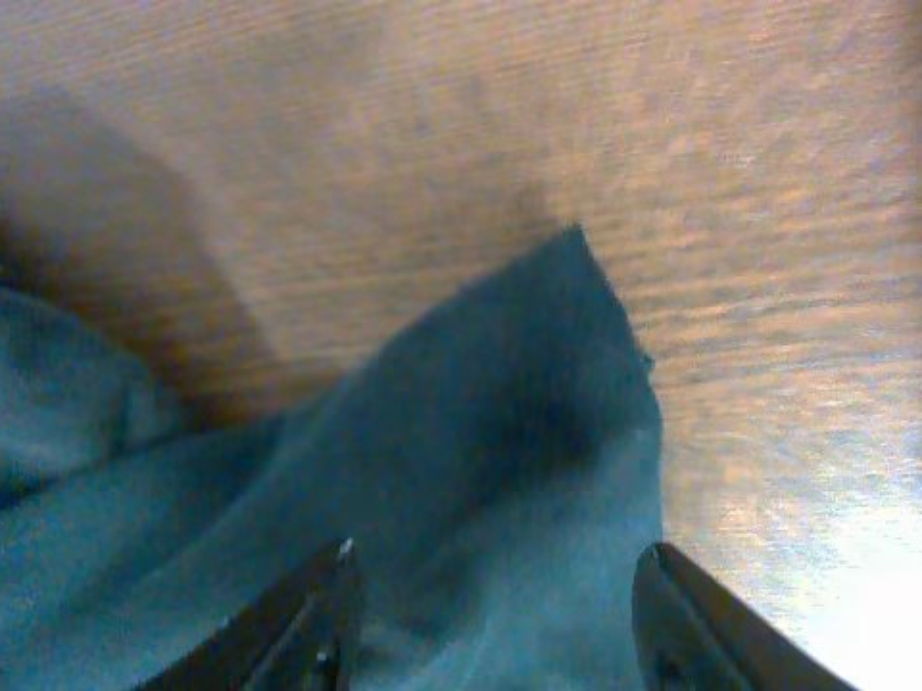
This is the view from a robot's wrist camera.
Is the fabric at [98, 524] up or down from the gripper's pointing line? down
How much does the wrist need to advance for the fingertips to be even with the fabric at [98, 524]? roughly 0.056 m
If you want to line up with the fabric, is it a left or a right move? left
